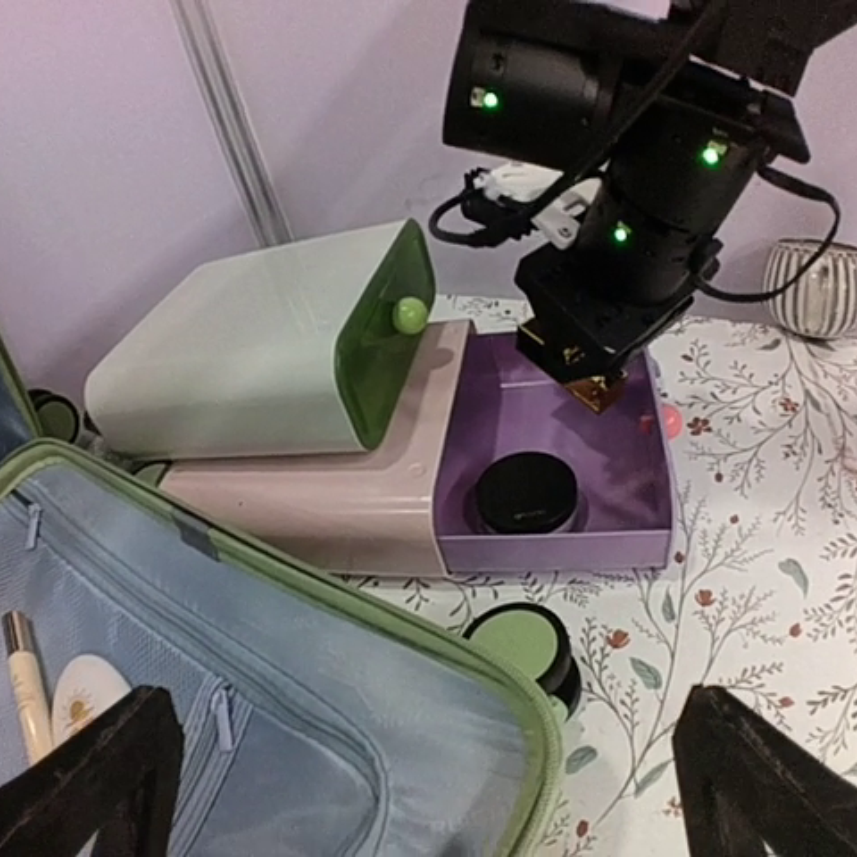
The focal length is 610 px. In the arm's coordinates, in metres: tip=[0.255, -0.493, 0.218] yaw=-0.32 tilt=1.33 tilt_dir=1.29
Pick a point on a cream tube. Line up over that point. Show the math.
Cream tube: at (25, 670)
Going straight down, the gripper lands at: (495, 841)
Error right in the image ≈ -0.262 m
Error up in the image ≈ 0.084 m
Image right, in the arm's axes = (cos(yaw), sin(yaw)) = (cos(-0.32), sin(-0.32)) = (0.949, -0.315)
Image up, in the arm's axes = (-sin(yaw), cos(yaw)) = (0.315, 0.949)
Move = error right * image right + error up * image up = -0.262 * (0.949, -0.315) + 0.084 * (0.315, 0.949) = (-0.222, 0.162) m
Target = tip + move = (0.255, -0.493) + (-0.222, 0.162) = (0.033, -0.331) m
Length of the move = sqrt((-0.222)^2 + 0.162^2) = 0.275 m
Lined up before the move (within 0.02 m)? 0.275 >= 0.02, so no
